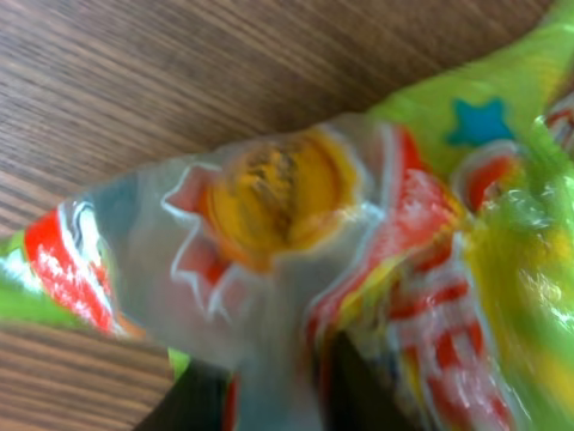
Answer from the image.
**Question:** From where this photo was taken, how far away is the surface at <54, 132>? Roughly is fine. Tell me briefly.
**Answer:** 97 millimeters or so.

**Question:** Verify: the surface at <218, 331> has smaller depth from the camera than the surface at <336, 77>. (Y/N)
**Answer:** Y.

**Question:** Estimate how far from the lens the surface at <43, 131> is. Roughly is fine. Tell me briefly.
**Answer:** About 96 millimeters from the camera.

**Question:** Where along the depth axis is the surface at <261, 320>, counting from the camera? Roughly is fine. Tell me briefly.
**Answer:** Looks like 75 millimeters.

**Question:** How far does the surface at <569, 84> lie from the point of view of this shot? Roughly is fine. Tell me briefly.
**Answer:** Approximately 107 millimeters.

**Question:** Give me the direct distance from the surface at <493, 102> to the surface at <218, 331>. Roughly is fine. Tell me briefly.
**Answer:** roughly 80 millimeters

